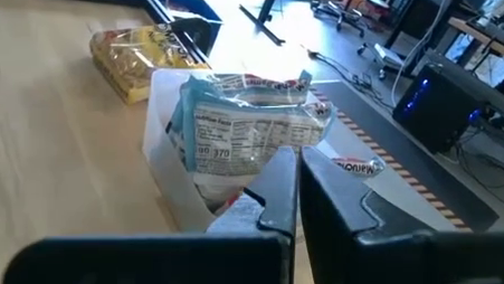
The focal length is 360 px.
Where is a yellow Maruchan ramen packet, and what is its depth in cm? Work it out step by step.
Location: (132, 51)
Edge pixels: (104, 74), (176, 38)
Size in pixels = √((176 - 104)² + (74 - 38)²) = 80 px
Real size ≈ 10.6 cm
Depth = focal length × real size / size in pixels = 360 × 10.6 / 80 = 47.7 cm
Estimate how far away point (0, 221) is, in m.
0.252
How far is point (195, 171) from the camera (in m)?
0.280
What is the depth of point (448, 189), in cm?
229.0
